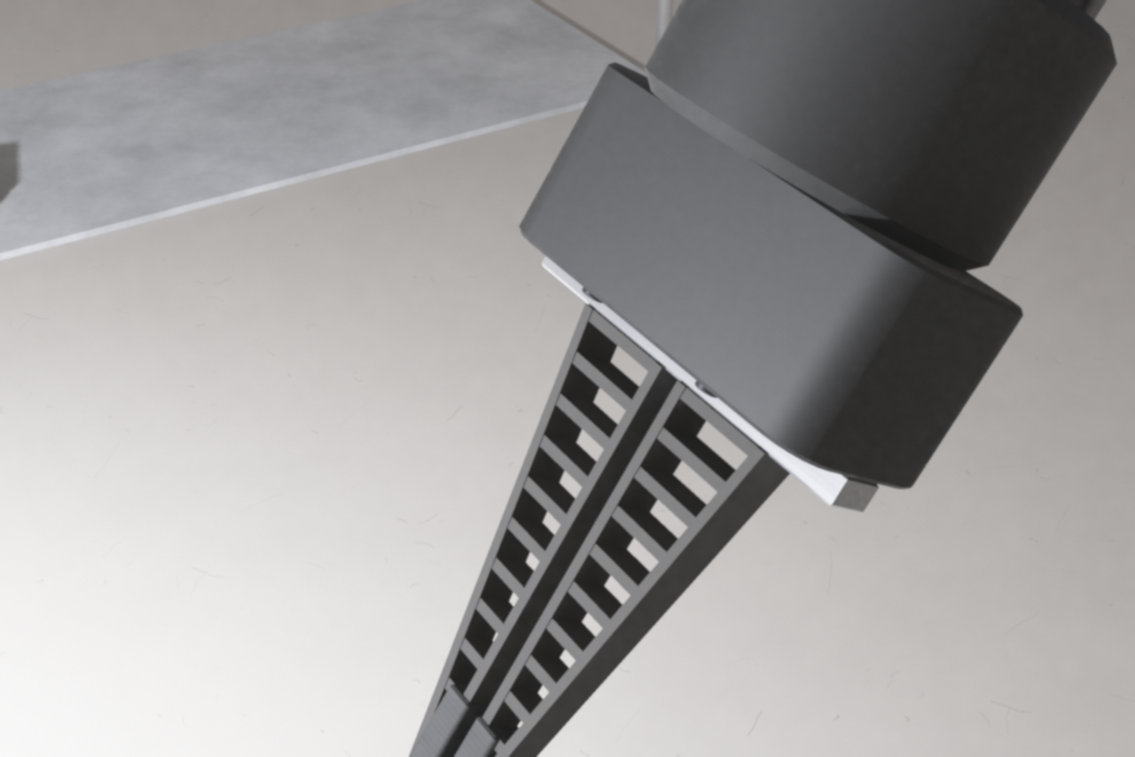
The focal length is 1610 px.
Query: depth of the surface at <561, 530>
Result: 307mm
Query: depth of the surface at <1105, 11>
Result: 1551mm
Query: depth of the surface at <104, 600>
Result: 850mm
